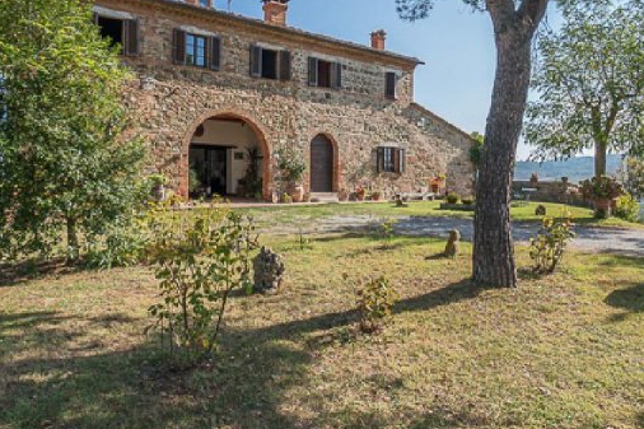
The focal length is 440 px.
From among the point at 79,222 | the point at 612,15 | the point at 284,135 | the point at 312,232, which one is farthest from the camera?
the point at 284,135

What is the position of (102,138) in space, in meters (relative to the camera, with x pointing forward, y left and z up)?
(5.73, 2.86, 1.01)

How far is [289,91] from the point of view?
53.7 feet

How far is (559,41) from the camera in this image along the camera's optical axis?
12.4 meters

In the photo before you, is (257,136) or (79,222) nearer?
(79,222)

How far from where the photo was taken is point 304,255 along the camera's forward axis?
22.0ft

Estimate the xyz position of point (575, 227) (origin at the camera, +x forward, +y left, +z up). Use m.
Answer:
(10.53, -6.20, -0.28)

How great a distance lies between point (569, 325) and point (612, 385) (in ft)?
3.60

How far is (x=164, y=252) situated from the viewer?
2.90m

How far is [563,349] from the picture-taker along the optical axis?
3429mm

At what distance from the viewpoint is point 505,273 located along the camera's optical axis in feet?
16.1

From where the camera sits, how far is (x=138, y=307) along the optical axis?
437cm

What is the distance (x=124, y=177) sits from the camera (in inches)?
230

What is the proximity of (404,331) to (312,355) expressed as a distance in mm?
891

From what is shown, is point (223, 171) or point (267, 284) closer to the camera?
point (267, 284)

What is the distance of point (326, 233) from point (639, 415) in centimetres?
651

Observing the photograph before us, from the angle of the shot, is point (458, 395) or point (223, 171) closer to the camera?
point (458, 395)

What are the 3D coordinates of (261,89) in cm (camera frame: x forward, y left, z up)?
(1570, 219, 458)

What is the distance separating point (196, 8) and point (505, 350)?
13.8 m

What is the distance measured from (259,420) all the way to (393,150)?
17.6 metres

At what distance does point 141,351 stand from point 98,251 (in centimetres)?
282

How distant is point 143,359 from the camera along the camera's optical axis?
3179 mm

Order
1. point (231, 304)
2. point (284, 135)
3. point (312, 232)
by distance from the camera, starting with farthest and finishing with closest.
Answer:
point (284, 135), point (312, 232), point (231, 304)
